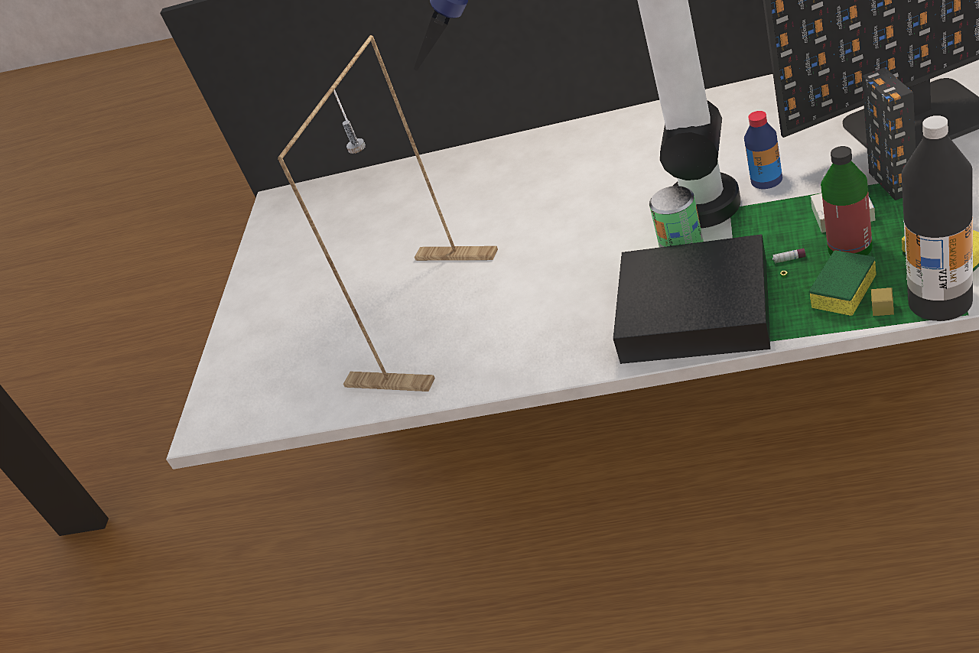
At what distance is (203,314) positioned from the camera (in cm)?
348.2

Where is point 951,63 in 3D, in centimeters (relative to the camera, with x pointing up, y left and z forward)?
(45.0, -79.1, 188.3)

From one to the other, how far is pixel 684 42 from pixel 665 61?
4.1 centimetres

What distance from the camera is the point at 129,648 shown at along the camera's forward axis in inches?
100.33

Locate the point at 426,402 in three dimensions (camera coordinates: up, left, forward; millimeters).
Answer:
(-122, 101, 1768)

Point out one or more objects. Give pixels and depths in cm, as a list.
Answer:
- bottle [846,205]: 165.9 cm
- battery [788,255]: 176.1 cm

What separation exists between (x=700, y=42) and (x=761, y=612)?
1123 mm

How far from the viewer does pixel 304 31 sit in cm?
217.1

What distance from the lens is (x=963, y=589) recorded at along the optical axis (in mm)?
2073

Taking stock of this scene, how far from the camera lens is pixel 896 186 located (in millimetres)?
1786

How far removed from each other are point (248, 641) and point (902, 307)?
5.259ft

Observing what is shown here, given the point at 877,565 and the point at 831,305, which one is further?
the point at 877,565

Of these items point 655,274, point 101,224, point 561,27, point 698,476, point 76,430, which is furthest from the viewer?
point 101,224

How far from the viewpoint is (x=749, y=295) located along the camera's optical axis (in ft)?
5.43

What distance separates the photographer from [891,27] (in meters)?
1.81

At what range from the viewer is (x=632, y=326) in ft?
5.50

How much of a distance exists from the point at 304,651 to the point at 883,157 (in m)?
1.56

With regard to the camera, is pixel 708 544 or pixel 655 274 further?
pixel 708 544
